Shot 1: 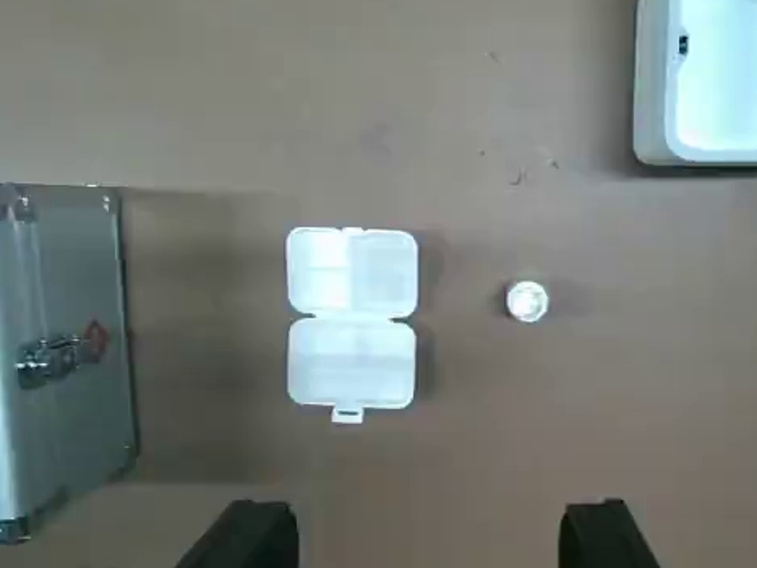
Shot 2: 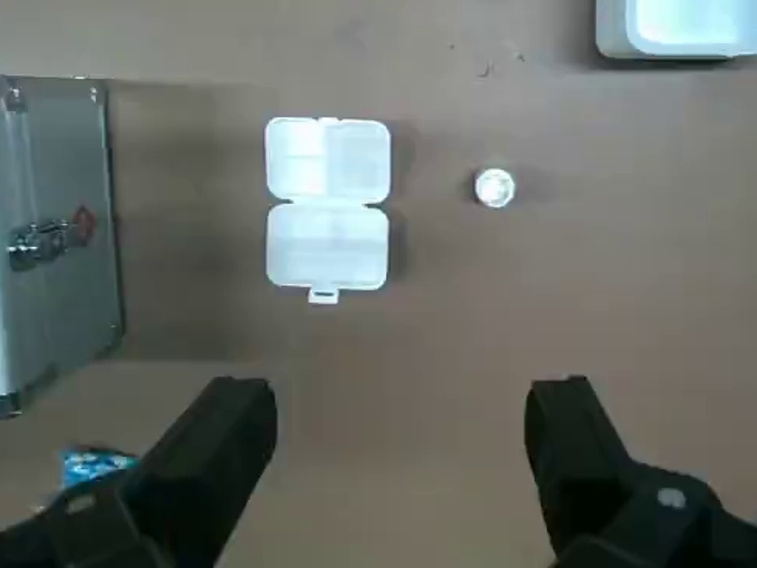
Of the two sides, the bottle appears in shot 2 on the right.
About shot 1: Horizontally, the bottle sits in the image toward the right.
